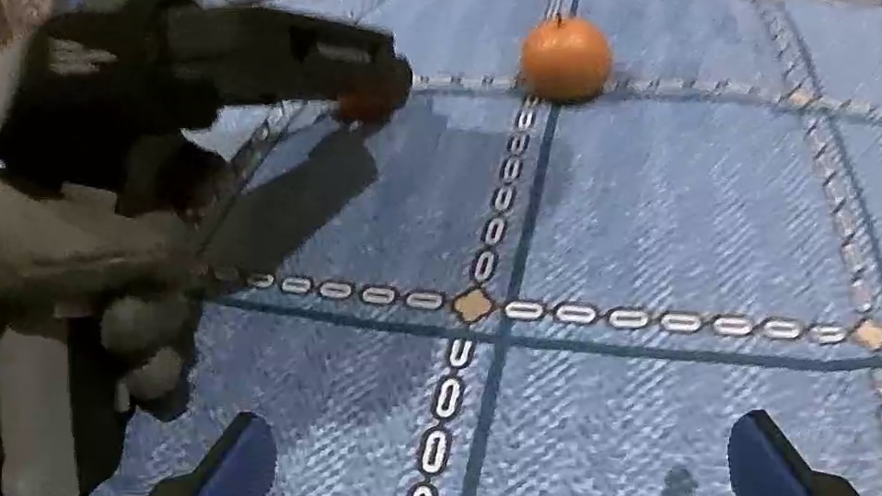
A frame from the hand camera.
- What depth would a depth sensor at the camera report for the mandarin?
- 22.9 centimetres
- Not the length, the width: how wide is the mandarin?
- 4.0 centimetres
